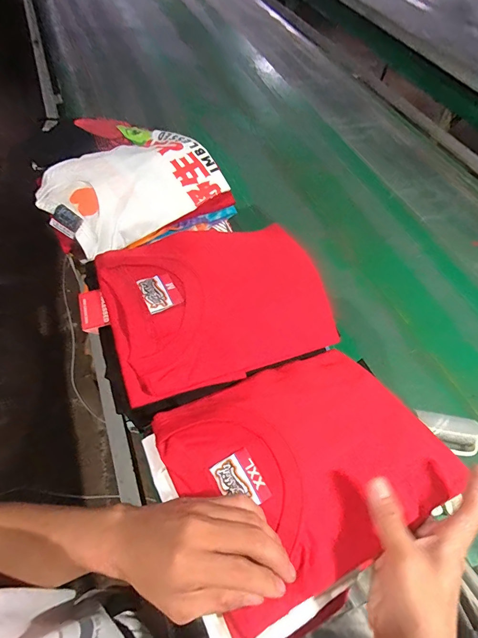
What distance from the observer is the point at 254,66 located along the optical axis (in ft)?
4.92

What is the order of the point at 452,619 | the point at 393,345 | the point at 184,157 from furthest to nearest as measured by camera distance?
the point at 393,345, the point at 184,157, the point at 452,619

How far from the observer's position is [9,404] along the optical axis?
1.45 m

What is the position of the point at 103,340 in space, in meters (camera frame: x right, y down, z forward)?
(-0.157, 0.025, 0.399)

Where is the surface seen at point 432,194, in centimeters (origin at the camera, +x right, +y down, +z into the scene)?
(60.7, -39.1, 107.9)

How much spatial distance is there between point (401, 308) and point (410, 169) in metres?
0.60

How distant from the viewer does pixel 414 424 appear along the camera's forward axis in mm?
391

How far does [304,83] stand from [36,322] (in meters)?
1.65

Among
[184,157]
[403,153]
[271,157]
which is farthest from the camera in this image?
[403,153]

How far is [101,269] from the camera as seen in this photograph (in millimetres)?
427

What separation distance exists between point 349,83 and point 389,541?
1.81 meters

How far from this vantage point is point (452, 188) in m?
1.10

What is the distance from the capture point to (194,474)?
33.0 centimetres

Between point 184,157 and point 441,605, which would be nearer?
point 441,605

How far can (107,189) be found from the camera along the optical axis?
1.828 ft

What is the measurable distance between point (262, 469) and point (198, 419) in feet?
0.29

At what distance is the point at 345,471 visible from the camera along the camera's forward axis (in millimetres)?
329

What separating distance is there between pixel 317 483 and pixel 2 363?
1.66 meters

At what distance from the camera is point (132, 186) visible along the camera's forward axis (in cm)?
56.6

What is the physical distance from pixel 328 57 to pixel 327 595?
6.745 feet

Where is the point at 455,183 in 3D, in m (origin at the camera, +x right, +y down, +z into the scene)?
(0.701, -0.438, 1.116)

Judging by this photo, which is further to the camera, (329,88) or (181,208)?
(329,88)

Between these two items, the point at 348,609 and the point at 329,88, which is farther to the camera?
the point at 329,88
